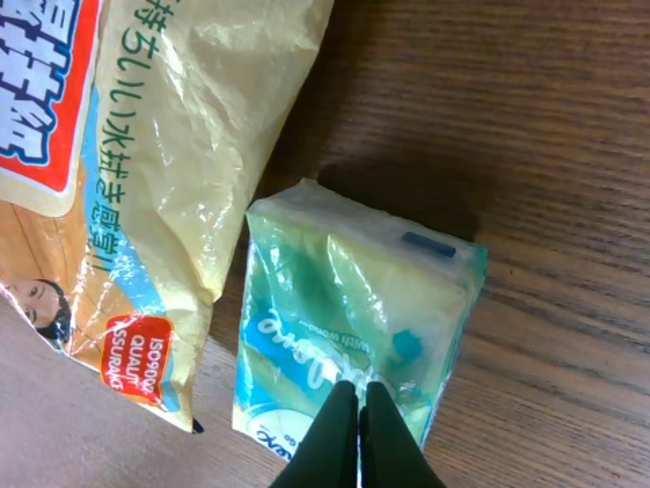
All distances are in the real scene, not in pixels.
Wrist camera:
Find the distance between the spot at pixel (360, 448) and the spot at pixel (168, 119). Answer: 80 mm
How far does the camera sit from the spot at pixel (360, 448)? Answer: 77 mm
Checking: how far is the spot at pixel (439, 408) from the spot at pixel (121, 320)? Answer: 93 mm
